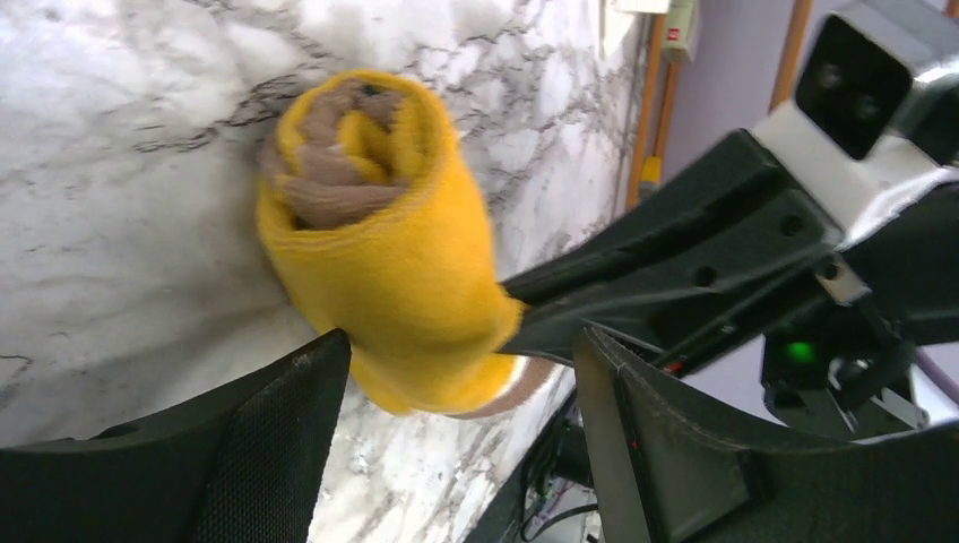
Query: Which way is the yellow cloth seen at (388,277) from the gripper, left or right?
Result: left
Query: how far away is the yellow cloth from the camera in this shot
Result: 5 inches
